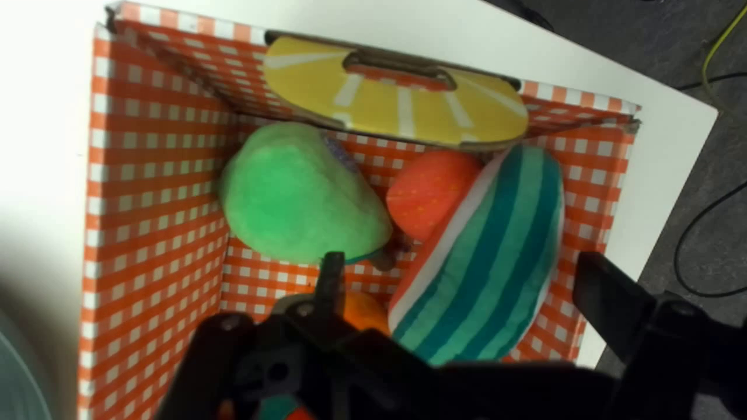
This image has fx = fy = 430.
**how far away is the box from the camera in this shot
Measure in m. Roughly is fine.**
approximately 0.15 m

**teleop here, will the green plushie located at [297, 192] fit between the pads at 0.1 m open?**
yes

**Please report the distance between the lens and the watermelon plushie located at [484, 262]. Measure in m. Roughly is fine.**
approximately 0.16 m

